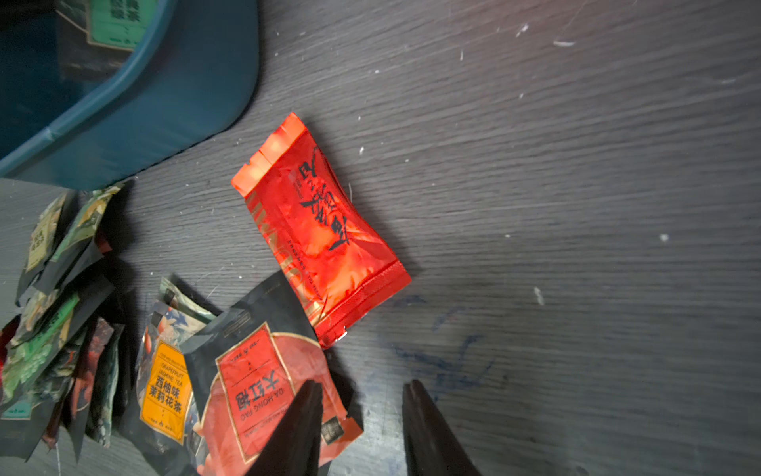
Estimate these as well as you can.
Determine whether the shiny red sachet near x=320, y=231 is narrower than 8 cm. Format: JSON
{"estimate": true}
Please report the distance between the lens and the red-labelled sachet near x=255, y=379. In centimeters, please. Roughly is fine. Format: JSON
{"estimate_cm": 13}
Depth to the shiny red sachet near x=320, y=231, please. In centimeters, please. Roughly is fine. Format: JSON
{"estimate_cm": 13}
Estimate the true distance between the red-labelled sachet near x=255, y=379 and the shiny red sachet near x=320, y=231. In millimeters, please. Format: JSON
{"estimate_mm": 75}
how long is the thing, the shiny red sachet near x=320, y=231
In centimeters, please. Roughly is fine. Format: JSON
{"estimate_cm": 10}
